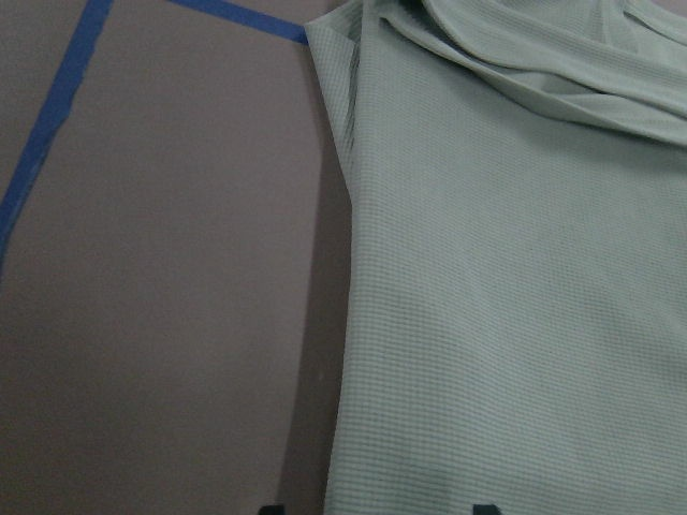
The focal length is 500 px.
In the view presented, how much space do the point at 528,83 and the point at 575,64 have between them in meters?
0.039

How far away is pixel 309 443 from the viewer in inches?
7.07

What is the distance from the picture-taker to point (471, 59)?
25.0 cm

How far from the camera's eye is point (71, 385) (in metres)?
0.165

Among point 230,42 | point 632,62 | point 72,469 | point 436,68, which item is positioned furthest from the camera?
point 632,62

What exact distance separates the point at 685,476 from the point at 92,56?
303 millimetres

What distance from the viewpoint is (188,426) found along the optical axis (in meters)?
0.171

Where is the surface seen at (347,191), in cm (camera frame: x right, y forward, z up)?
(0.1, 21.5, 3.0)

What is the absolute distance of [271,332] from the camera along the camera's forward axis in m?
0.188

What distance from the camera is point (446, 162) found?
23.0 cm

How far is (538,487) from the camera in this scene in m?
0.193

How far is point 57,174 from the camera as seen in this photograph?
18.4 cm

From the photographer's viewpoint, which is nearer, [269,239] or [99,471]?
[99,471]

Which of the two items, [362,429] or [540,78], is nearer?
[362,429]

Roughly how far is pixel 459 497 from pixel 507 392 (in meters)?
0.045

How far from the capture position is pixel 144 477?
162 mm

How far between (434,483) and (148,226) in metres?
0.139

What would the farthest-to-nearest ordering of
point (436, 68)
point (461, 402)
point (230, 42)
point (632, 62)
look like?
1. point (632, 62)
2. point (436, 68)
3. point (230, 42)
4. point (461, 402)

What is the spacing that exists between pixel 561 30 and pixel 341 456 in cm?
25.7

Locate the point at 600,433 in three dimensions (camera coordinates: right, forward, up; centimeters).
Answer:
(10.6, 20.6, -7.2)

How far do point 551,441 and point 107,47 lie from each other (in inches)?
9.45

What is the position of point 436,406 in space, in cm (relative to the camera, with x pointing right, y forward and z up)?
(3.3, 18.1, -5.3)

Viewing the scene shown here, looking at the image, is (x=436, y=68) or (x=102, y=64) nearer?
(x=102, y=64)
